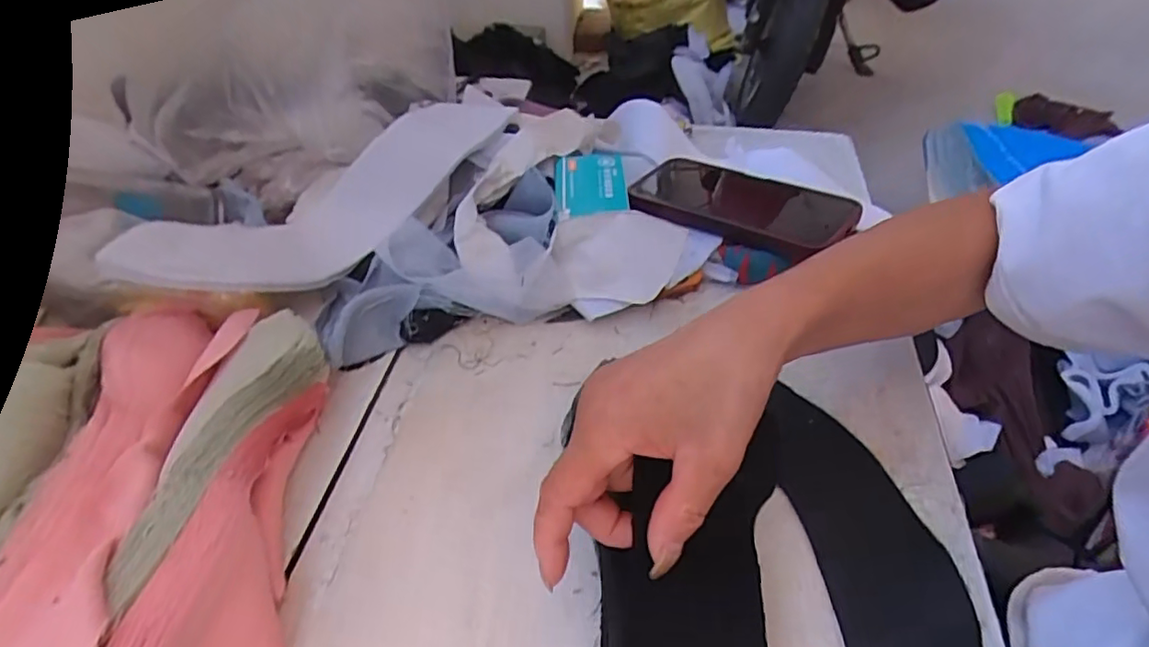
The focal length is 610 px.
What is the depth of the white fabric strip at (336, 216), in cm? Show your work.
Endpoints: (102, 278), (511, 107)
Physical span ≈ 33.5 cm
Apparent span = √((511 - 102)² + (278 - 107)²) = 443 px
Distance = focal length · physical span / apparent span = 610 · 33.5 / 443 = 46.1 cm
